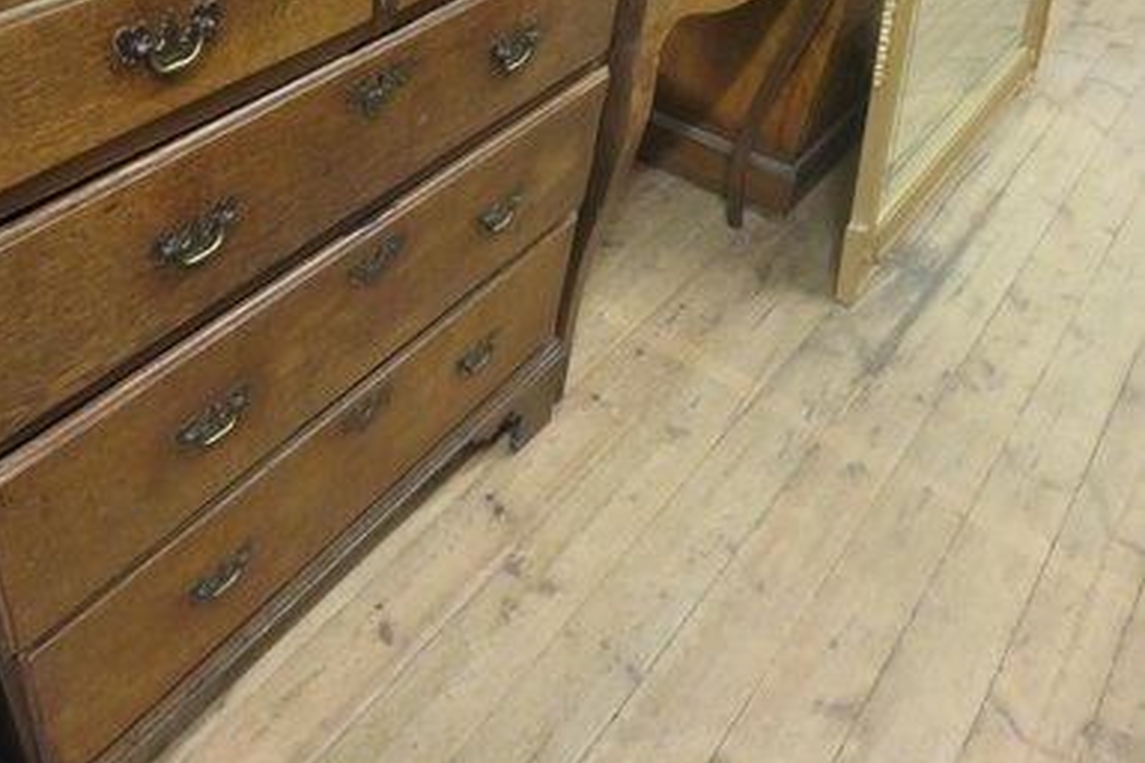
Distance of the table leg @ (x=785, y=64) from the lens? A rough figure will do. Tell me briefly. 270 centimetres, roughly.
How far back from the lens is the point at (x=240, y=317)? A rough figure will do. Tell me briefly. 170 centimetres from the camera.
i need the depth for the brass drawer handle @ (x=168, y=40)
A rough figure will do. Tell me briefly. The brass drawer handle @ (x=168, y=40) sits about 149 centimetres away.
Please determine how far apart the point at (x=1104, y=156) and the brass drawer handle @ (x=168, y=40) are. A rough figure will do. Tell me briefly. Estimated: 226 centimetres.
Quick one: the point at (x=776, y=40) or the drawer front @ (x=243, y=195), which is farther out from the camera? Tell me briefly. The point at (x=776, y=40) is more distant.
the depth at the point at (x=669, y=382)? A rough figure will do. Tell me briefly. Approximately 254 centimetres.
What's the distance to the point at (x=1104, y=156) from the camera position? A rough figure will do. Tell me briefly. Roughly 310 centimetres.
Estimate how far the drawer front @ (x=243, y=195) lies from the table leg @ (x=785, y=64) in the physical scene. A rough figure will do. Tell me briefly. Looks like 137 centimetres.
